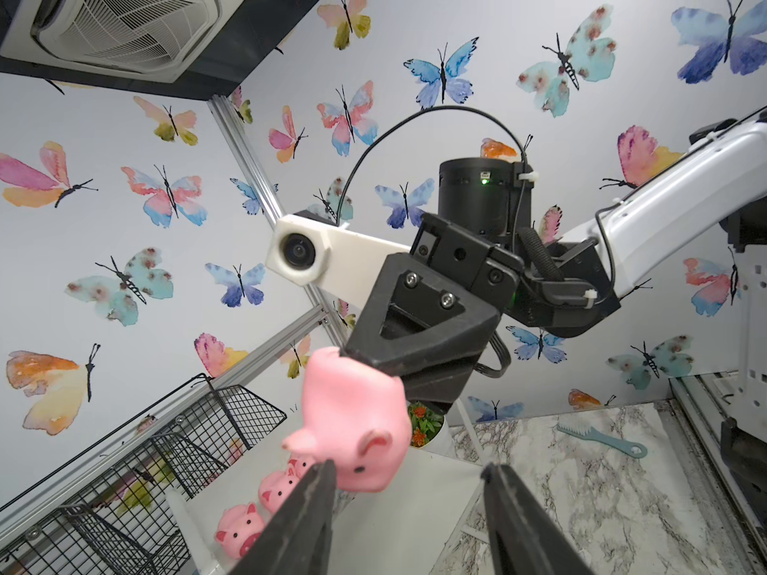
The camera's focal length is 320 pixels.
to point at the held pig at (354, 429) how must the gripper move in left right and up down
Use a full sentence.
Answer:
Centering the claw on the held pig at (354, 429) means moving it 15 millimetres to the left and 15 millimetres up.
